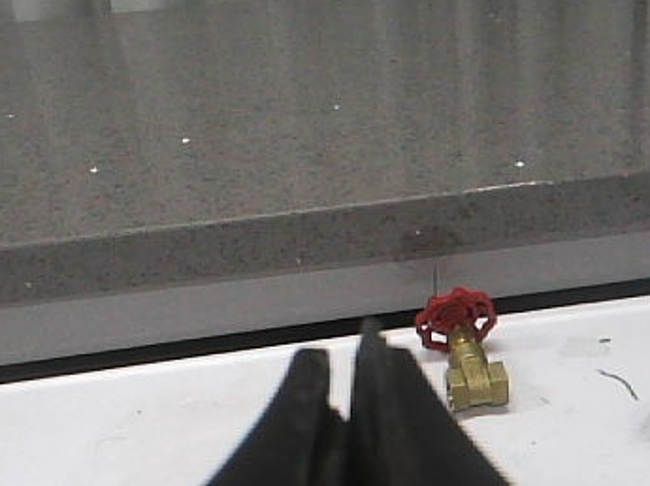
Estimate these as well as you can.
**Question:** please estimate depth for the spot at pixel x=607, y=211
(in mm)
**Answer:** Maybe 598 millimeters.

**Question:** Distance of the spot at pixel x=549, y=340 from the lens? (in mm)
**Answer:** Maybe 594 millimeters.

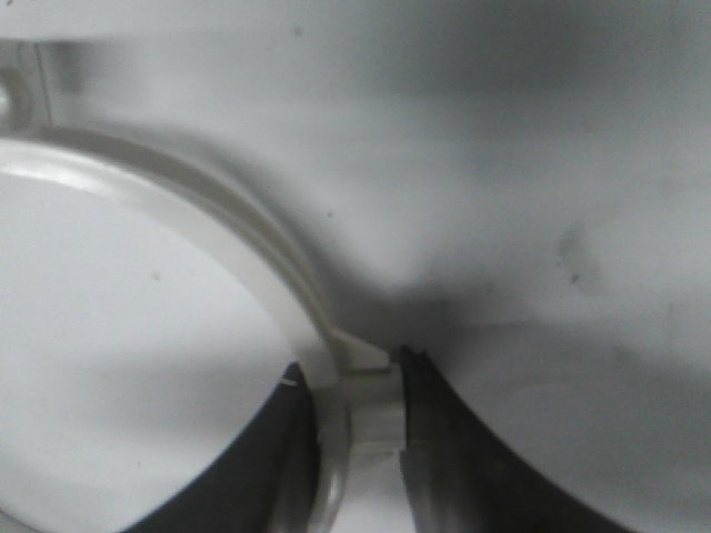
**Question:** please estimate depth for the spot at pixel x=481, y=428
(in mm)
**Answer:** Maybe 85 millimeters.

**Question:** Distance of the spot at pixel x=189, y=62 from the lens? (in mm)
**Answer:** Maybe 109 millimeters.

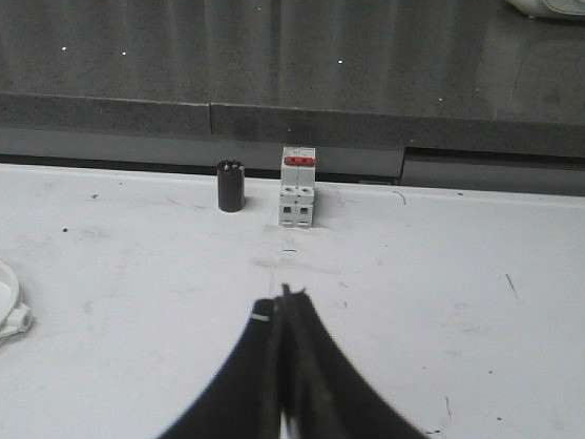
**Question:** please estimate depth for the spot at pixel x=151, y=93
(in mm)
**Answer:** Maybe 586 millimeters.

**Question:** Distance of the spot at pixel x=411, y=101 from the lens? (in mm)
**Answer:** Maybe 598 millimeters.

